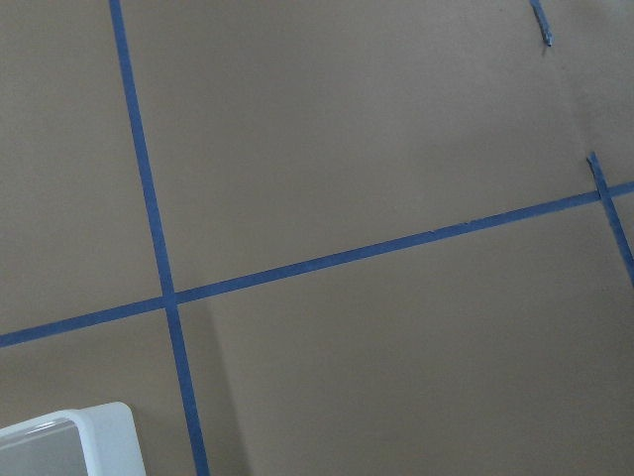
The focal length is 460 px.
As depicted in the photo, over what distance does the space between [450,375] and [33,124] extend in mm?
416

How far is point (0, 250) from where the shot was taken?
0.379 m

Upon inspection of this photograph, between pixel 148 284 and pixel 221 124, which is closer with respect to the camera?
pixel 148 284

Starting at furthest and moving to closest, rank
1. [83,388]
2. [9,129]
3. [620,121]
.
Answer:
1. [620,121]
2. [9,129]
3. [83,388]

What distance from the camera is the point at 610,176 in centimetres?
42.0

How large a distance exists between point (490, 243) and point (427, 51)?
0.621ft

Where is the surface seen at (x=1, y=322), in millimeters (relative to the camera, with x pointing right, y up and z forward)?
(-254, -66, 369)

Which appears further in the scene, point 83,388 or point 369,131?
point 369,131

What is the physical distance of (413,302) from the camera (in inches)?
15.35

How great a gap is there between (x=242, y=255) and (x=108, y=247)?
11.1 centimetres

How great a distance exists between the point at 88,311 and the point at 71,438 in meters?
0.097

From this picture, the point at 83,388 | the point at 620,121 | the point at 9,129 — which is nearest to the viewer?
the point at 83,388

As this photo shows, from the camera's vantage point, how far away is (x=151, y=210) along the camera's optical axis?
0.392m

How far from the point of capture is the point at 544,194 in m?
0.413

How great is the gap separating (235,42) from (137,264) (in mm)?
219

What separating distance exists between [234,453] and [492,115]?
36.7cm

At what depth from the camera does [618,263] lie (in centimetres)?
40.6

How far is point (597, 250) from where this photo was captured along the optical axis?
40.7 centimetres

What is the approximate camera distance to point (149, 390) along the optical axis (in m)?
0.366

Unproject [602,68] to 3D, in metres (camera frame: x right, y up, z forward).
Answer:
(0.273, 0.164, 0.438)

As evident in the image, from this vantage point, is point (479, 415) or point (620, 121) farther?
point (620, 121)

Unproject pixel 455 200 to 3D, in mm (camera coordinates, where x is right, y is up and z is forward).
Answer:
(122, 35, 408)

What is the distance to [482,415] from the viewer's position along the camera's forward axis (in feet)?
1.233
